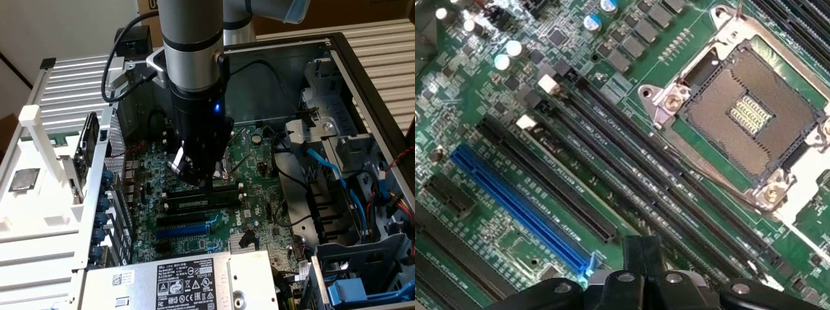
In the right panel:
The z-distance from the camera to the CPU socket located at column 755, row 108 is 7.9 in.
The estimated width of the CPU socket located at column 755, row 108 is 3.4 in.
